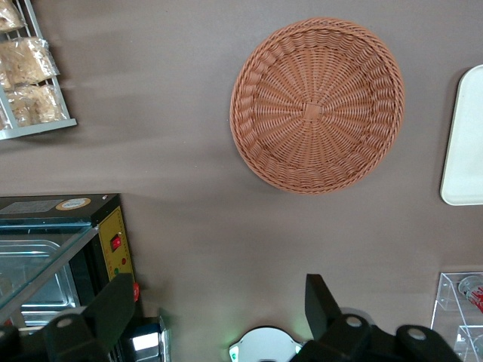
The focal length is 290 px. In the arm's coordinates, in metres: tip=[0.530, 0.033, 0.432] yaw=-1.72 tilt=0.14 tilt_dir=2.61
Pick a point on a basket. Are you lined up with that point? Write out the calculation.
Basket: pixel (317, 105)
Where the gripper would land: (246, 152)
Gap right in the picture ≈ 0.129 m
Gap up in the picture ≈ 0.079 m
Picture right, in the arm's axes = (cos(yaw), sin(yaw)) = (cos(-1.72), sin(-1.72)) = (-0.149, -0.989)
Picture up, in the arm's axes = (-sin(yaw), cos(yaw)) = (0.989, -0.149)
Move = gap right × picture right + gap up × picture up = 0.129 × (-0.149, -0.989) + 0.079 × (0.989, -0.149) = (0.059, -0.139) m
Target = tip + move = (0.530, 0.033) + (0.059, -0.139) = (0.589, -0.106) m
Length of the move = √(0.059² + (-0.139)²) = 0.151 m
Lined up (within 0.02 m)? 0.151 ≥ 0.02, so no
